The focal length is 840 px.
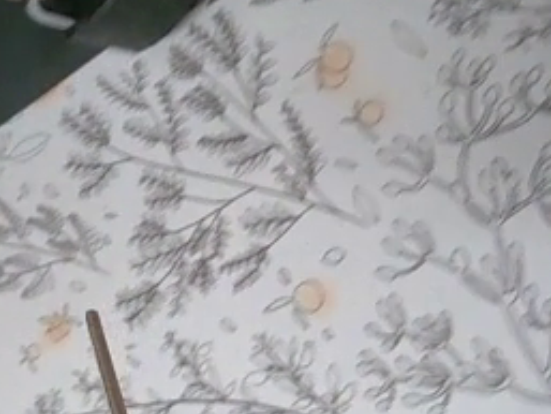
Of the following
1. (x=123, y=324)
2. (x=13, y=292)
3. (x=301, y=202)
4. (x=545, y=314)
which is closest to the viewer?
(x=545, y=314)

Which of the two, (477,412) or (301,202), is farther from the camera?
(301,202)

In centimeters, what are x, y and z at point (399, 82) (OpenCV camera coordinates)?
(3.4, -3.5, 24.0)

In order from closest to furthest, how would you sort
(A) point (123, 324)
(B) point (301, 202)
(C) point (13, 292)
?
1. (B) point (301, 202)
2. (A) point (123, 324)
3. (C) point (13, 292)

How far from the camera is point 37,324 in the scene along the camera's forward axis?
292 mm

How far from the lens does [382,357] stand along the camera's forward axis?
0.769 feet

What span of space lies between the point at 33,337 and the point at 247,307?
8.8 centimetres

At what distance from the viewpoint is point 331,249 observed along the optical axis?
244mm

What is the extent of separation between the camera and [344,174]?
0.244 meters

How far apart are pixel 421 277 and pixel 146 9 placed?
11.3cm

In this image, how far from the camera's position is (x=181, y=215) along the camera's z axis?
0.268 meters

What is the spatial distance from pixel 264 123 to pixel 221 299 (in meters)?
0.055

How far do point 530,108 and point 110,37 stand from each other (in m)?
0.124

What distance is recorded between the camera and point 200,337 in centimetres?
26.1

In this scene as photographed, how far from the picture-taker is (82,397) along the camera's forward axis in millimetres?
280

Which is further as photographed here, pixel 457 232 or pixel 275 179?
pixel 275 179

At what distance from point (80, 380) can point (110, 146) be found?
0.081m

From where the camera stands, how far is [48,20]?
23.9 cm

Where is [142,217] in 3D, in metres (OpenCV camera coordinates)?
(-0.044, 0.004, 0.276)

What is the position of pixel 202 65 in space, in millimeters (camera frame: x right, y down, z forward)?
(-24, -46, 271)

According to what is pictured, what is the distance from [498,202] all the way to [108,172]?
0.423 feet

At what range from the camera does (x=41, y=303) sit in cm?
29.2

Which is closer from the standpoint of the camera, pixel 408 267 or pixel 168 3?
pixel 408 267
